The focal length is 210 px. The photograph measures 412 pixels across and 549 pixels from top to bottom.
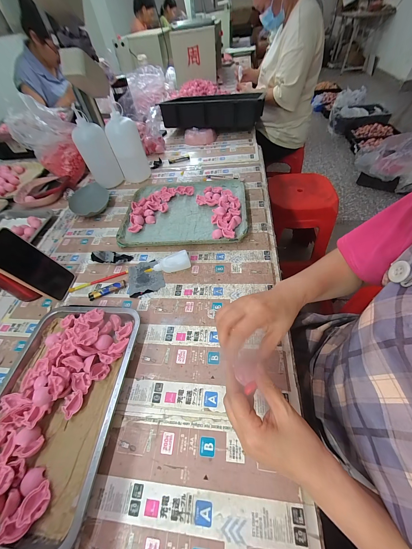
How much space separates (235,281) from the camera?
0.43m

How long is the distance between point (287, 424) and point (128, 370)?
10.25 inches

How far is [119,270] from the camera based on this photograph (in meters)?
0.50

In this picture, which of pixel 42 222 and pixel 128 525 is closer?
pixel 128 525

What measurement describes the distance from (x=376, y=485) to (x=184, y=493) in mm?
211

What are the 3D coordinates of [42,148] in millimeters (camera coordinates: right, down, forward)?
(-549, -422, 689)

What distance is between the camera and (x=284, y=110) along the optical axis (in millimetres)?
1063

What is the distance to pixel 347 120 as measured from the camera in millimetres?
1941

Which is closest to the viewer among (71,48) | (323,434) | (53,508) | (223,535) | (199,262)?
(223,535)

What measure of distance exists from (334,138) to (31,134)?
241.9 centimetres

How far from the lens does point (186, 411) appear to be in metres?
0.30

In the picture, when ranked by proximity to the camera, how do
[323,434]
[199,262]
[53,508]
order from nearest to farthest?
[53,508] < [323,434] < [199,262]

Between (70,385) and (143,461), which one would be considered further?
(70,385)

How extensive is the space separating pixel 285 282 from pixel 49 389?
15.45 inches

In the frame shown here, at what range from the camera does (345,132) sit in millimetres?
1972

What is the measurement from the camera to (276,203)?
2.907ft

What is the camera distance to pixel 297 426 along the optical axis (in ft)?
0.67

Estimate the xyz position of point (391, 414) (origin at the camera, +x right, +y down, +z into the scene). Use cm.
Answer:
(17.8, 13.5, 19.7)

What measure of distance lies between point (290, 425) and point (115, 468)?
0.804 ft

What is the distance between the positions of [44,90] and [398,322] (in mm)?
1939

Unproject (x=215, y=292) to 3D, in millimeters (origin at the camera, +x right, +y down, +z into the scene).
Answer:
(21, 37, 425)

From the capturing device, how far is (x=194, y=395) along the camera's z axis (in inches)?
12.46

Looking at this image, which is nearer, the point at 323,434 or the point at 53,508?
the point at 53,508
